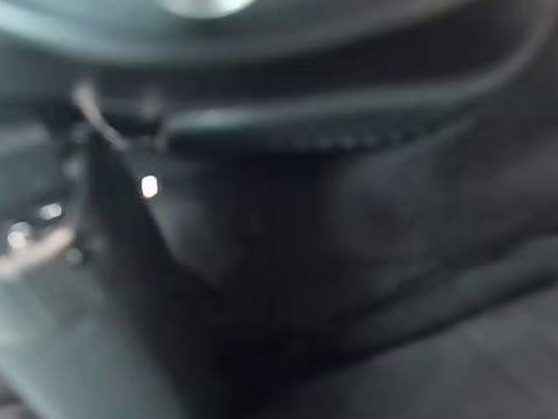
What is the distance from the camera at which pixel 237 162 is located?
0.301 feet

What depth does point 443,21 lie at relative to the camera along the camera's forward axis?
74mm

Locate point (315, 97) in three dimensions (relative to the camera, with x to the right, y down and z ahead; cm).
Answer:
(0.7, -2.2, 8.0)

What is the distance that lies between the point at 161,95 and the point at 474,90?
2.42 inches

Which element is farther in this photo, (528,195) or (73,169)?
(528,195)

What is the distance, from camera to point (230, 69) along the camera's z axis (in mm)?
69

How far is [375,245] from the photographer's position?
0.107m

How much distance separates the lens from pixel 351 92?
8.1cm

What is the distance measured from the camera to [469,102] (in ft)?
0.233

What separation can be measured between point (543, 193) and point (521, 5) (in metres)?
0.066

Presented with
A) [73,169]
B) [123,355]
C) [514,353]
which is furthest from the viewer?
[514,353]

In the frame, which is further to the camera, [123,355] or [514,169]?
[514,169]

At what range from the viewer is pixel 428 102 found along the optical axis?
8.6cm

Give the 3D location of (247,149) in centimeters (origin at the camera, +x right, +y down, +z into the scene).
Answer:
(-0.7, -1.3, 8.4)

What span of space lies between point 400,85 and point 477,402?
81 millimetres

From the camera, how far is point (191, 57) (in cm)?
6.5

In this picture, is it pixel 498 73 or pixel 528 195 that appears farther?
pixel 528 195

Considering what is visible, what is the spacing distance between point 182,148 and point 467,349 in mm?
95

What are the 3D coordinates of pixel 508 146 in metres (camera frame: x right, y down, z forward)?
(0.060, -0.016, 0.110)

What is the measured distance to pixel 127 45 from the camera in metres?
0.060

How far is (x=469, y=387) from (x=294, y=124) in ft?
0.271

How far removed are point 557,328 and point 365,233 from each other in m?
0.058

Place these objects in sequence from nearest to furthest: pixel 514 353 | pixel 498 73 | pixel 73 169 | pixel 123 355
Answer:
pixel 123 355 < pixel 73 169 < pixel 498 73 < pixel 514 353
